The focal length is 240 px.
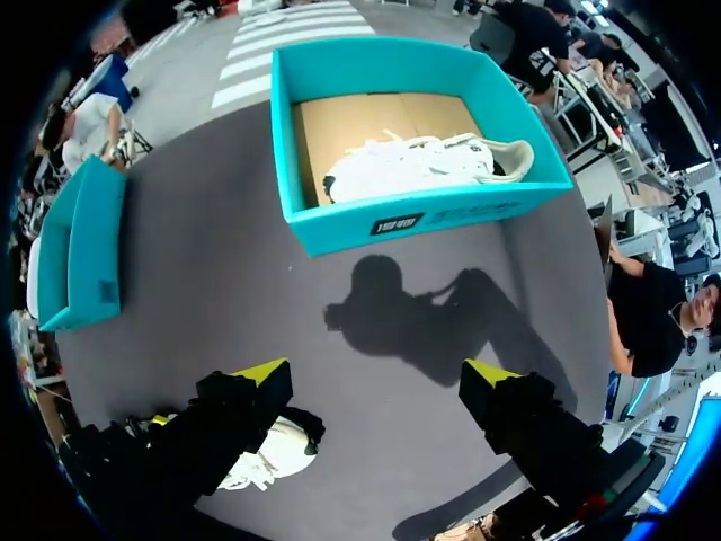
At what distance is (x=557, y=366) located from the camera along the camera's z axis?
35.2 centimetres

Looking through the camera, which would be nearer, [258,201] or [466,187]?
[466,187]

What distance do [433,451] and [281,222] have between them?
0.423 m

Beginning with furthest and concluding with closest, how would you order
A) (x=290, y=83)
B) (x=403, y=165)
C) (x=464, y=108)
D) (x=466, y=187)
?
(x=464, y=108)
(x=290, y=83)
(x=403, y=165)
(x=466, y=187)

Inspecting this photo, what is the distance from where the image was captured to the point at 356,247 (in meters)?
0.320

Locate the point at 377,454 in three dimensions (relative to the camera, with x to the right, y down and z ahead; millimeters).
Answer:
(2, 270, 288)

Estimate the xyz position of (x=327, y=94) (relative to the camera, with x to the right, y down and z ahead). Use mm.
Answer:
(-89, -329, 326)

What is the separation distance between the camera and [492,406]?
75mm

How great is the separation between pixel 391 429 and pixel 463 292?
232 millimetres

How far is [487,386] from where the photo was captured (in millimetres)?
81

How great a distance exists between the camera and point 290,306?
0.299 metres

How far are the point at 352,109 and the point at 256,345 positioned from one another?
408 mm

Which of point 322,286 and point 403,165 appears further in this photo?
point 322,286

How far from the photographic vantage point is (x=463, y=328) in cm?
33.0

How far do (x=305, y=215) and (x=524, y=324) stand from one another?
1.238 ft

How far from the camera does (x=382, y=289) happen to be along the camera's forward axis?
319 millimetres

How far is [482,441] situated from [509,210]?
15.28 inches

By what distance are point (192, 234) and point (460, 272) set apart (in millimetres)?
420

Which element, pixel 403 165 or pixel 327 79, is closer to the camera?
pixel 403 165

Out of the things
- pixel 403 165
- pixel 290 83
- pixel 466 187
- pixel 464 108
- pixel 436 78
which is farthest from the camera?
pixel 464 108

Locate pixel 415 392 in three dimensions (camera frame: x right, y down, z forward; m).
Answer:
(0.055, 0.165, 0.309)

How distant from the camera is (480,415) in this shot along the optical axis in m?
0.083

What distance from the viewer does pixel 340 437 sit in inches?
11.23
